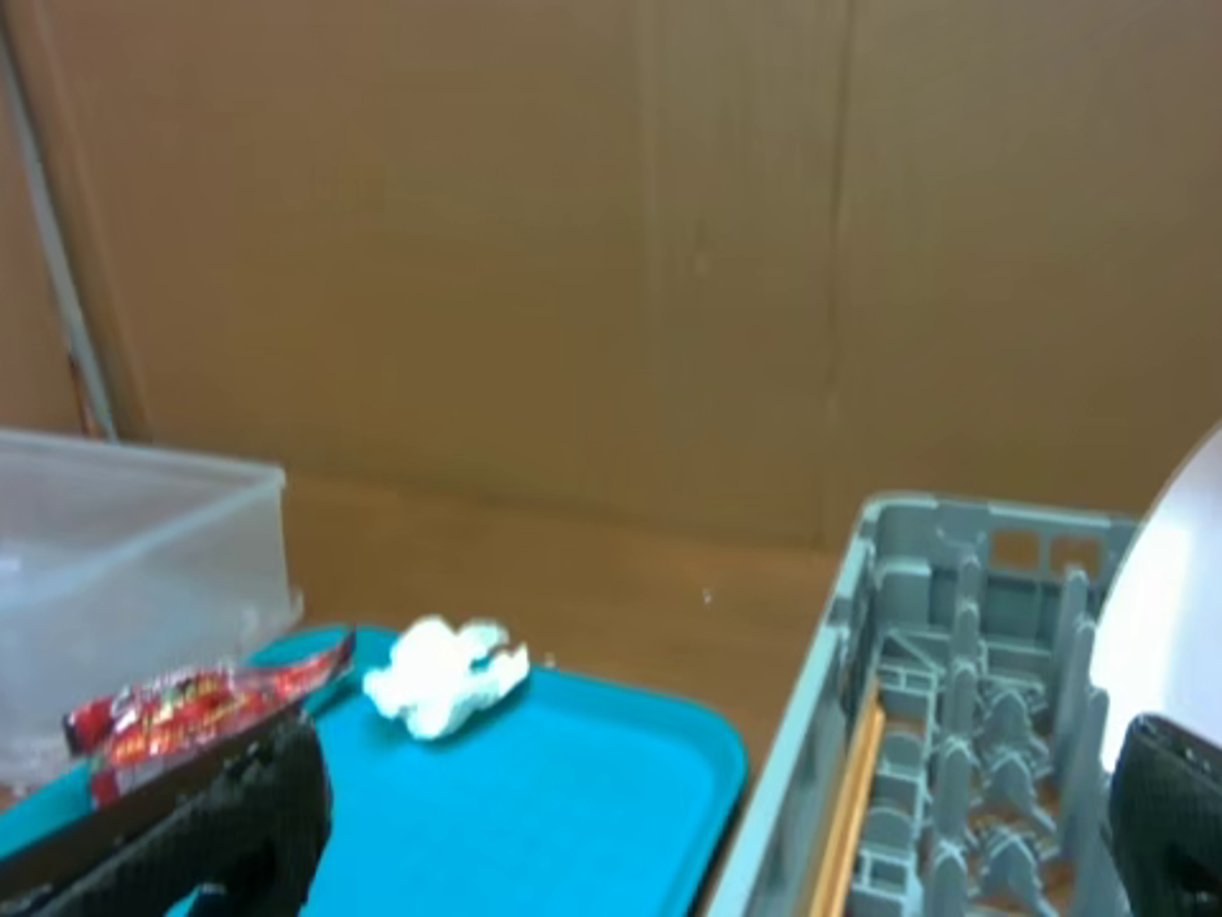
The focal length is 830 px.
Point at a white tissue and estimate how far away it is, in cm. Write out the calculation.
Position in the image: (431, 691)
Edge pixels: (403, 716), (495, 625)
Apparent size = sqrt((495 - 403)^2 + (716 - 625)^2) = 129 px
Actual size ≈ 6.4 cm
Depth = focal length * actual size / apparent size = 830 * 6.4 / 129 = 41.2 cm
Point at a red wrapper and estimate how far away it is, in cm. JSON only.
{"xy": [143, 727], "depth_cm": 37.9}
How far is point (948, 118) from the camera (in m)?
0.530
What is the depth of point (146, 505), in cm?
56.4
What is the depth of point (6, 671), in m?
0.379
